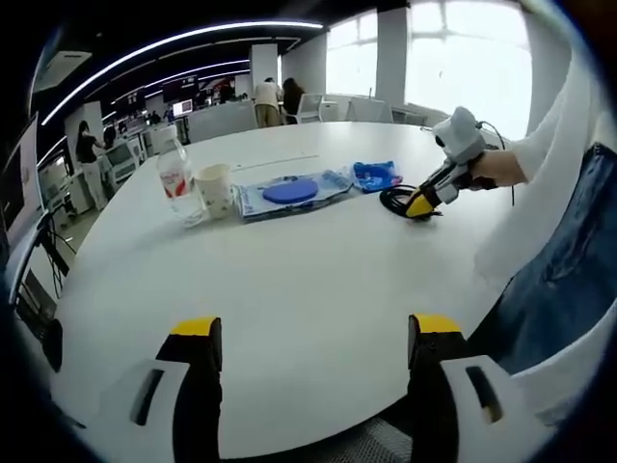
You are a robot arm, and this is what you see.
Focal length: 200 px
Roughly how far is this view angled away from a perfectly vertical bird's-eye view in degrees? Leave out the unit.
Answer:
51
